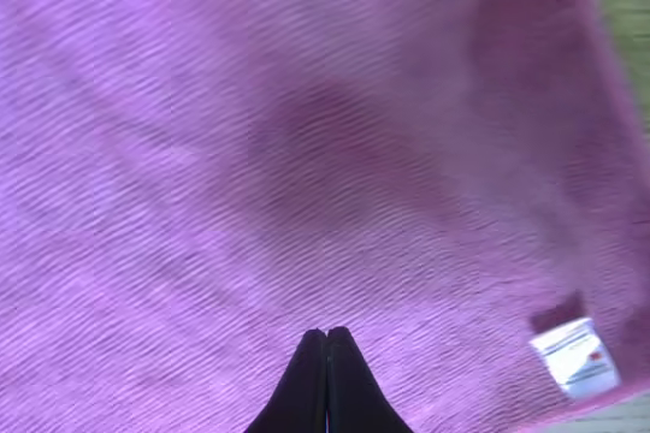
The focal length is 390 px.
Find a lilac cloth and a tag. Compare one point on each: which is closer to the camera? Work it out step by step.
Lilac cloth: at (246, 172), depth ≈ 11.9 cm
Tag: at (569, 347), depth ≈ 16.1 cm
Depths: 11.9 < 16.1
Answer: lilac cloth
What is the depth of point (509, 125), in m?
0.13
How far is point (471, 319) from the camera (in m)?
0.15
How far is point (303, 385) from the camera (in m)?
0.07
